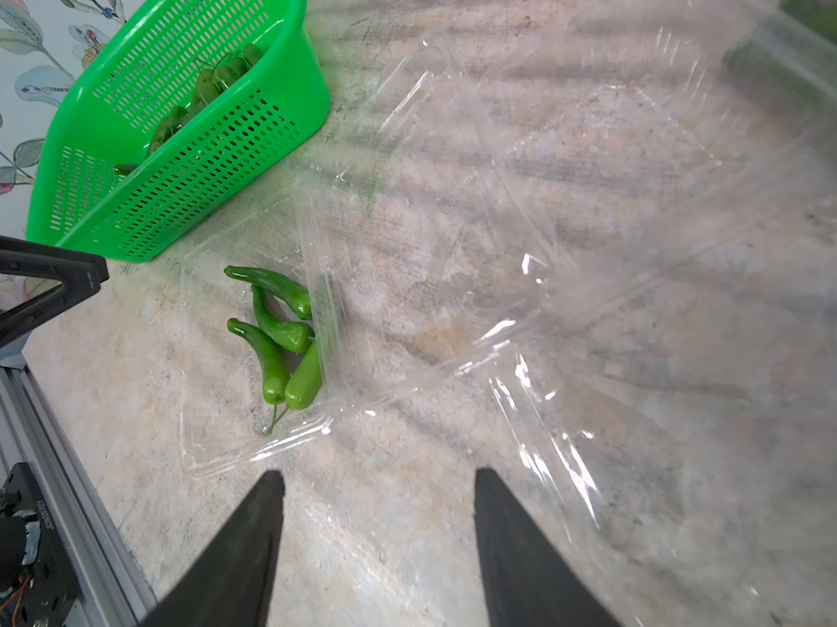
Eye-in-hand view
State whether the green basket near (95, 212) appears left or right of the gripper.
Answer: Left
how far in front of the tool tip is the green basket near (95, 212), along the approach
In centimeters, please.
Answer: Approximately 26.0 cm
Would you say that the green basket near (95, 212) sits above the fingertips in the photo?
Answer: Yes
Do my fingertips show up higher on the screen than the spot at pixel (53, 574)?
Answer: Yes
